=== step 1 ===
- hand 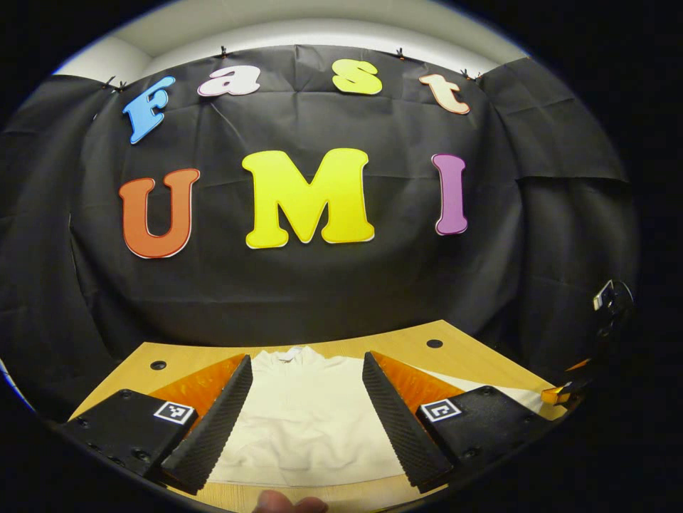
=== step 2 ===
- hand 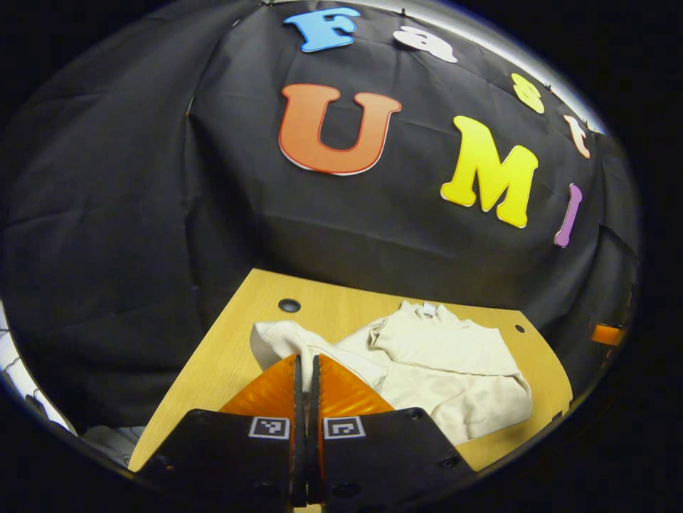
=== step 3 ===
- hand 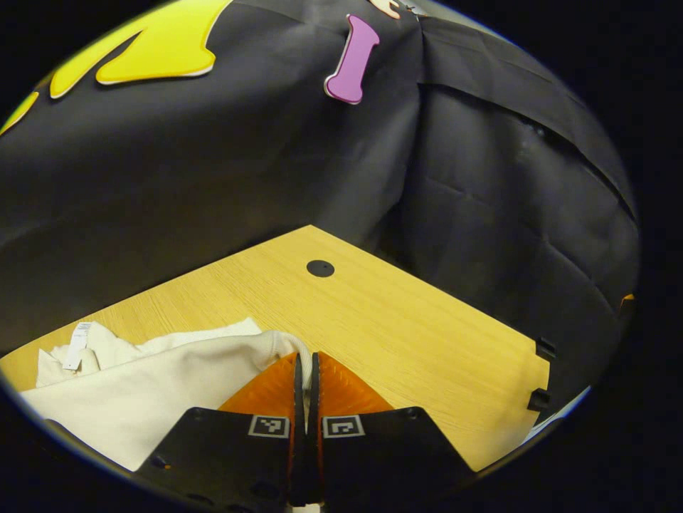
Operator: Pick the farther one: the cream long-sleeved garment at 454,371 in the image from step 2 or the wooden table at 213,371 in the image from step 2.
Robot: The cream long-sleeved garment
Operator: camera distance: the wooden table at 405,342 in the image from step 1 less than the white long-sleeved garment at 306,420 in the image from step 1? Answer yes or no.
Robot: No
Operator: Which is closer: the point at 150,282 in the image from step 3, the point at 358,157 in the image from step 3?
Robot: The point at 150,282 in the image from step 3
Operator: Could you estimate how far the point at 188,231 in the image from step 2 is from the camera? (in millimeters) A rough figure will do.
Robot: Approximately 563 millimeters
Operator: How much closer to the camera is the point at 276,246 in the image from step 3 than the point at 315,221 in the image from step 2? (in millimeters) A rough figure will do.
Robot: 198 millimeters
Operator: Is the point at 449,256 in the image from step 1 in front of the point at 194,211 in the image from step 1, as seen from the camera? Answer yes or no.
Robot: No
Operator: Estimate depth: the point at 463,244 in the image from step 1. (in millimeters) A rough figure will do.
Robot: Approximately 698 millimeters
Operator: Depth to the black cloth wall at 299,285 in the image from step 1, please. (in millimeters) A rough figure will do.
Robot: Approximately 595 millimeters
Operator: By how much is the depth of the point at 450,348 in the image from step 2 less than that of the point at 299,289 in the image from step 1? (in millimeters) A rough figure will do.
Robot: 181 millimeters
